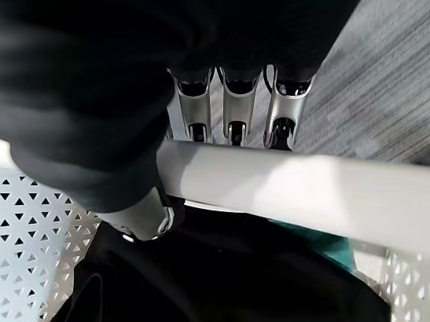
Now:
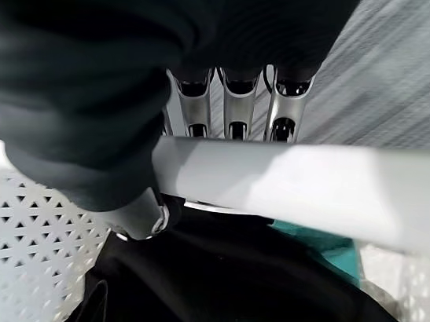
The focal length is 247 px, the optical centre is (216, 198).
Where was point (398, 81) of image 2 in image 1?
[378, 29]
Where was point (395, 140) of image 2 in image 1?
[378, 89]
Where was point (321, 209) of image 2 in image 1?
moved
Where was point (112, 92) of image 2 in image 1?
on the gripper
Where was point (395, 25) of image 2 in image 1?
out of view
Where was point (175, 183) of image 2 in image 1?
moved
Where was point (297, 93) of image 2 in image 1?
on the gripper
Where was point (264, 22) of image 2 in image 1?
on the gripper
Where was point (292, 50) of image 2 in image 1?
on the gripper
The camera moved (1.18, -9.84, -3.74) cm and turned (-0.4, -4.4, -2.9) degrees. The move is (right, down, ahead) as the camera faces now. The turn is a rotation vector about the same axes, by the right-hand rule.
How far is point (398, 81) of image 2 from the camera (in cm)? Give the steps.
Match in image 1: (378, 29)
Lens distortion: small
Without the rotation = (378, 29) rotated by (0.4, 4.4, 2.9) degrees = (417, 26)
Disparity in y = 26 - 81 = -55 px
Pixels from centre = 26 - 198 = -172 px
Depth = (focal length * move down - pixels from centre * move ahead) / disparity = (247 * (-9.84) - (-172) * (-3.74)) / (-55) = (-2430.48 - 643.28) / (-55) = -3073.76 / (-55) = 55.9 cm
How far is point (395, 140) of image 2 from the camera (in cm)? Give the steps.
Match in image 1: (378, 89)
Lens distortion: small
Without the rotation = (378, 89) rotated by (0.4, 4.4, 2.9) degrees = (413, 90)
Disparity in y = 90 - 140 = -50 px
Pixels from centre = 90 - 198 = -108 px
Depth = (focal length * move down - pixels from centre * move ahead) / disparity = (247 * (-9.84) - (-108) * (-3.74)) / (-50) = (-2430.48 - 403.92) / (-50) = -2834.4 / (-50) = 56.7 cm
